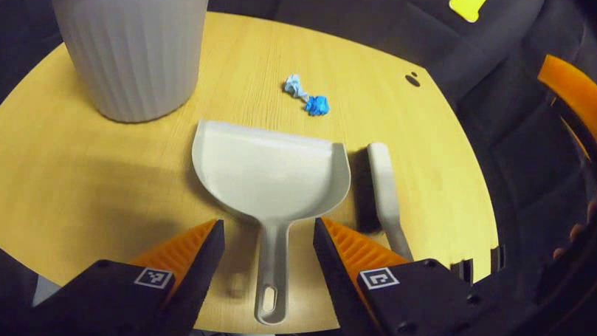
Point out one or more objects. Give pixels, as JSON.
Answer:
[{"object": "ribbed grey garbage bin", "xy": [136, 34]}, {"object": "pale grey dustpan", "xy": [274, 173]}, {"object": "small broom", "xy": [387, 196]}, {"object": "wooden desk", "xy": [74, 182]}]

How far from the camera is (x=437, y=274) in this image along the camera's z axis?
76mm

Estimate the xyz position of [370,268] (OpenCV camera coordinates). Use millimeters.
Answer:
(34, 52, 96)

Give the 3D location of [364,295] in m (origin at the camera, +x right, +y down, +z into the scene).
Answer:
(0.026, 0.054, 0.074)

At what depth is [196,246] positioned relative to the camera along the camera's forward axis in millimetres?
112

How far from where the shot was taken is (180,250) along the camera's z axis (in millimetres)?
104

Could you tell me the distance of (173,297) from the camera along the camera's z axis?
0.067m

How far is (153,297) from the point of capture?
0.191 ft

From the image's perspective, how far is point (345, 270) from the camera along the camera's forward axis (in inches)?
3.81

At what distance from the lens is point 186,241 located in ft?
0.377

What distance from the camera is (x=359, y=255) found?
0.353 feet
